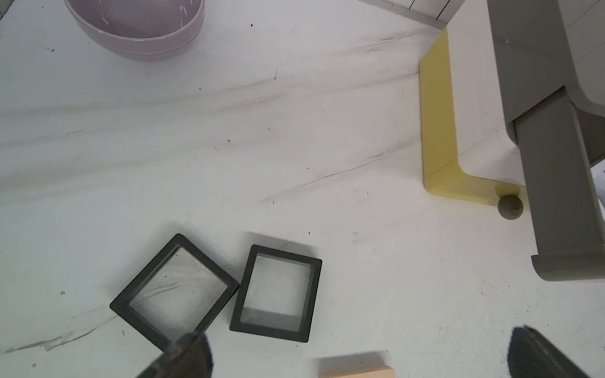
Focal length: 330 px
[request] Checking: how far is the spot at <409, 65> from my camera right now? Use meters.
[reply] About 0.443m
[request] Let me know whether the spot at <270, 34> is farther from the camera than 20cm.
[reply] Yes
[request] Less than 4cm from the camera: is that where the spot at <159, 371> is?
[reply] No
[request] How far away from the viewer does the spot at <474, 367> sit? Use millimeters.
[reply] About 351mm
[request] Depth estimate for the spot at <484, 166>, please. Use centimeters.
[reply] About 30.0cm
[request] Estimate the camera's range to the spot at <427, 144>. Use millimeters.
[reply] About 393mm
